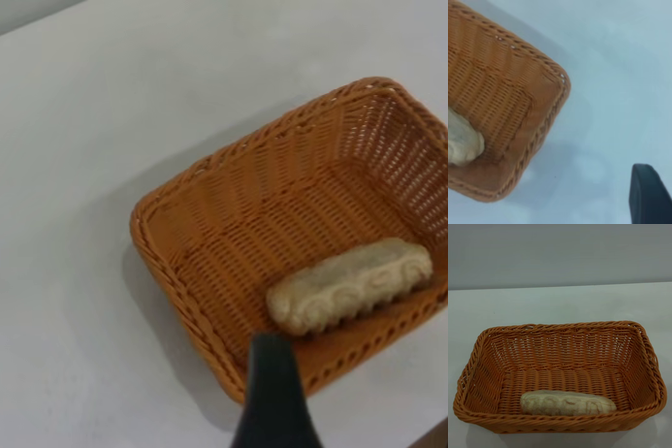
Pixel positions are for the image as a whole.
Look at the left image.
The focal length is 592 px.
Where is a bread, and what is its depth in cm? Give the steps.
Position in the image: (350, 287)
Edge pixels: (271, 317), (428, 252)
Size in the image = √((428 - 271)² + (317 - 252)²) = 170 px
Real size ≈ 14.8 cm
Distance from the camera = focal length × real size / size in the image = 592 × 14.8 / 170 = 51.5 cm
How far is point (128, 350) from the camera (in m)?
0.119
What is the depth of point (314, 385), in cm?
43.1
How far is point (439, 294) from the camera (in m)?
0.479
